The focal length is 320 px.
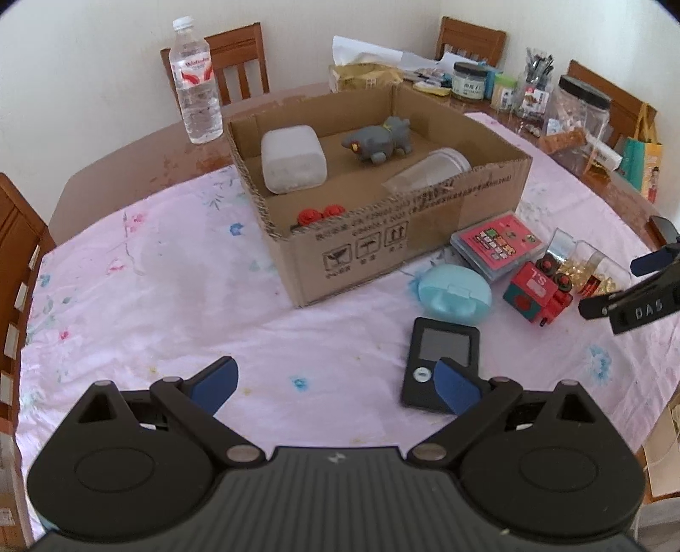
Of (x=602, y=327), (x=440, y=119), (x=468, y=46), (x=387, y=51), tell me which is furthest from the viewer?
(x=468, y=46)

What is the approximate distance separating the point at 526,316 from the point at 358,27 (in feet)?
4.700

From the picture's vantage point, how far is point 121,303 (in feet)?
0.823

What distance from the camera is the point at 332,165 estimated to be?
0.341 metres

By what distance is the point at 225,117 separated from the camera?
0.514m

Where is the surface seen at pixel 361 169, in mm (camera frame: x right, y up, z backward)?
(27, 126, -329)

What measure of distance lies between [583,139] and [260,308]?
51.6 centimetres

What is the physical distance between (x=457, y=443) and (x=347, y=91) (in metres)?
0.424

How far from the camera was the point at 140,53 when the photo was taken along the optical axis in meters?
0.742

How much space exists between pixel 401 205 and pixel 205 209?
22.9cm

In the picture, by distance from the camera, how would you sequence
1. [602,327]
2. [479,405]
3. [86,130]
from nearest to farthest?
1. [479,405]
2. [602,327]
3. [86,130]

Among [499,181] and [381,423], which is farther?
[499,181]

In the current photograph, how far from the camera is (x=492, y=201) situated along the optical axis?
25.5cm

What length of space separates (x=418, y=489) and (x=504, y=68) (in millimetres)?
1527

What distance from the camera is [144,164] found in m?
0.435

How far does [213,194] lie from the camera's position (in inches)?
13.66

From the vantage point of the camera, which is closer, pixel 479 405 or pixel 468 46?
pixel 479 405

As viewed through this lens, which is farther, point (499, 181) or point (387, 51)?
point (387, 51)

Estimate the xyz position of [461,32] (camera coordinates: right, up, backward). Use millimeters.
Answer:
(578, 1166, -1028)

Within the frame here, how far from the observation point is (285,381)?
20.9cm

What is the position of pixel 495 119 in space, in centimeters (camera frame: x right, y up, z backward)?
(29.9, 31.2, -48.1)

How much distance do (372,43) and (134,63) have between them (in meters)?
1.025

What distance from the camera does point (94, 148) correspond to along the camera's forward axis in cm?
89.4
